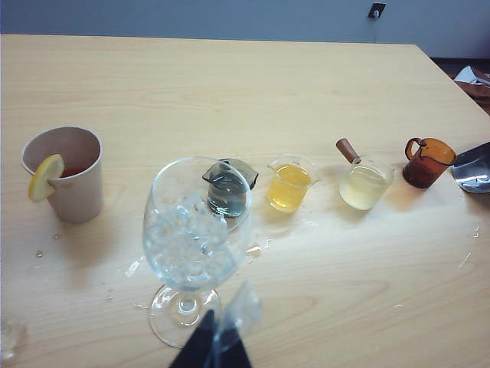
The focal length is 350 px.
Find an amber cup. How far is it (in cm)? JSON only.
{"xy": [434, 156], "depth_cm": 53.6}
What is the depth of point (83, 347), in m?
0.329
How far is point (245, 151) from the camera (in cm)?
54.2
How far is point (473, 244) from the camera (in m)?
0.510
